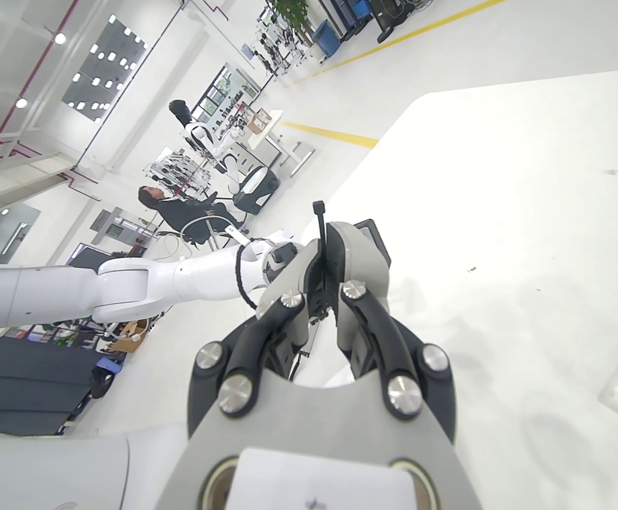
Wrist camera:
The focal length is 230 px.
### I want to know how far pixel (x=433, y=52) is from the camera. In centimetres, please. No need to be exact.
Approx. 183 cm

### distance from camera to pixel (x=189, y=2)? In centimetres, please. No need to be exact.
Approx. 445 cm

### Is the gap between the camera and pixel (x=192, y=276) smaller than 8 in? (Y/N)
N

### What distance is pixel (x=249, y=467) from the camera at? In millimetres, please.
Approx. 52 mm

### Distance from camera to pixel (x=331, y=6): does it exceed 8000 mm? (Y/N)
N

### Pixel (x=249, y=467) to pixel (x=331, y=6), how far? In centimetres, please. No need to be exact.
Approx. 577 cm

